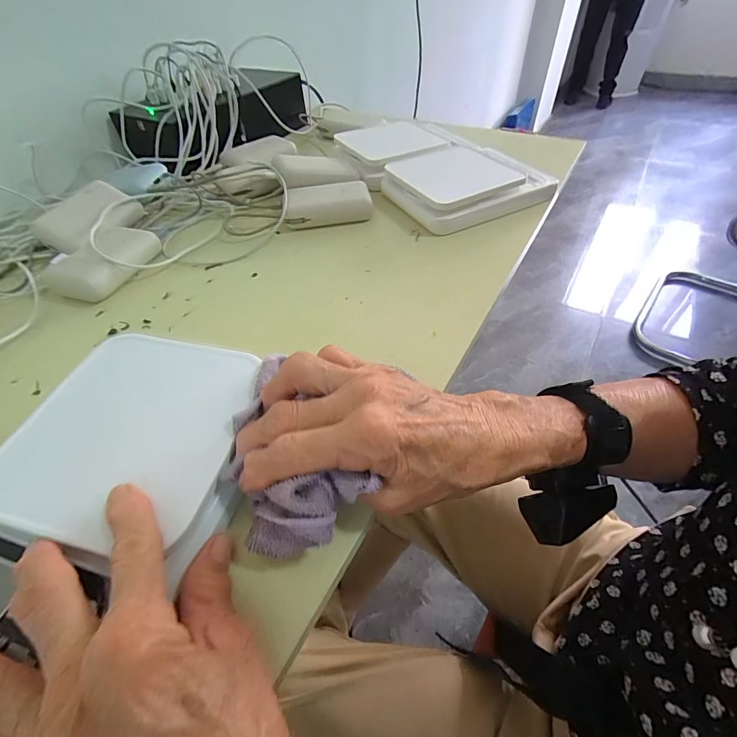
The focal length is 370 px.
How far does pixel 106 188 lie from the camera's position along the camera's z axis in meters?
0.44

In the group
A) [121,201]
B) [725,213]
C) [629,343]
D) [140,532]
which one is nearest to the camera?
[140,532]

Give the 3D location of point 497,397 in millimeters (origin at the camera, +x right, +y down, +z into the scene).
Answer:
(78, 18, 225)

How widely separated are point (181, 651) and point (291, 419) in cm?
10.1

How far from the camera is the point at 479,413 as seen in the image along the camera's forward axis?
0.21 metres

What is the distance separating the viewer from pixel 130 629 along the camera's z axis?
0.13m

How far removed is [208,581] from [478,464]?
144 mm

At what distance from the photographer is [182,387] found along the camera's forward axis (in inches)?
9.53

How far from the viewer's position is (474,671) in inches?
14.44

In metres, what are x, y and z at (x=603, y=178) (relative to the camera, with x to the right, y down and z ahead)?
(1.320, -1.067, 2.090)

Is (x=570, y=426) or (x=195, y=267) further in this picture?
(x=195, y=267)

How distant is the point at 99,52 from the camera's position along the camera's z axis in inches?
34.37

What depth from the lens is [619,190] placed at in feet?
6.69

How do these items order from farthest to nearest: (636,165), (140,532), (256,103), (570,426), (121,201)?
(636,165)
(256,103)
(121,201)
(570,426)
(140,532)

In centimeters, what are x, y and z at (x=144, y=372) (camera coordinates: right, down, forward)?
(-15.1, 0.3, 25.1)

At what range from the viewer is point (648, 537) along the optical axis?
14.13 inches

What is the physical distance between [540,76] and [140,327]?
260.6 cm

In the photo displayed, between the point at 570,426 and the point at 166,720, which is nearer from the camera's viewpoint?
the point at 166,720

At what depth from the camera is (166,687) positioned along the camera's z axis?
0.13 m

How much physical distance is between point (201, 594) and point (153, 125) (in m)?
0.60

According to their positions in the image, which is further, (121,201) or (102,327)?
(121,201)

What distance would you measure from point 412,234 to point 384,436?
304 mm

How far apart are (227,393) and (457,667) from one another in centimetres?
36.4
